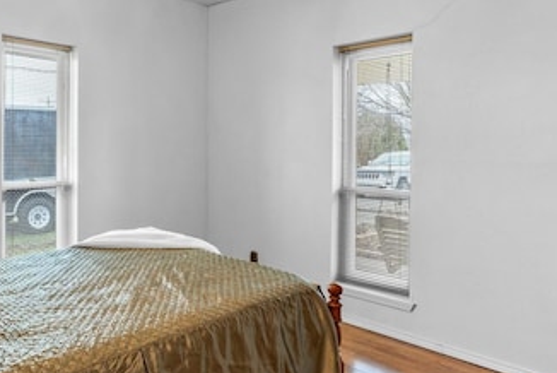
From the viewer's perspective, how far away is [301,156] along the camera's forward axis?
4069 millimetres

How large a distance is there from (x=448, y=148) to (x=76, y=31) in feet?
9.14

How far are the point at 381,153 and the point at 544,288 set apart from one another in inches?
50.4

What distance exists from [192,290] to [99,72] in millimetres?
2396

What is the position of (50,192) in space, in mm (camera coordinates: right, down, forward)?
(-1793, 50, 3555)

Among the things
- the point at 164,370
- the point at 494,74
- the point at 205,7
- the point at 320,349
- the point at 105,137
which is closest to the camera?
the point at 164,370

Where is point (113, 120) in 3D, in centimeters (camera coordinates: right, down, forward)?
(-138, -55, 385)

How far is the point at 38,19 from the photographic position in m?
3.24

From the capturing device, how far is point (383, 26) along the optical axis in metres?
3.57

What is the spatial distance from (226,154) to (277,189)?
653mm

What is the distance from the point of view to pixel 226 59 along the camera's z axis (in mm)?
4492

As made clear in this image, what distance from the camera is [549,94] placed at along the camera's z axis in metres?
3.05

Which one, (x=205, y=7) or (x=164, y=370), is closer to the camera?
(x=164, y=370)

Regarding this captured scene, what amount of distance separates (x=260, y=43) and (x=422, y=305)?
2.40 metres

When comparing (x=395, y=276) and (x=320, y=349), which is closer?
(x=320, y=349)

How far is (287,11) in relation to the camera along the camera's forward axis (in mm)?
4048

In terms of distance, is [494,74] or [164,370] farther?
[494,74]

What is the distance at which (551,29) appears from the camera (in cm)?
302

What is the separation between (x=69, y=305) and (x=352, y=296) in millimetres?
2497

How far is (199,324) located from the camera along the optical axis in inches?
68.2

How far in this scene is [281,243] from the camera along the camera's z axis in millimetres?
4245

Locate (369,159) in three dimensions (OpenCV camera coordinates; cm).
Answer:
(65, -21, 389)

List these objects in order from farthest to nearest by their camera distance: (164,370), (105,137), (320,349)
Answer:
(105,137) → (320,349) → (164,370)
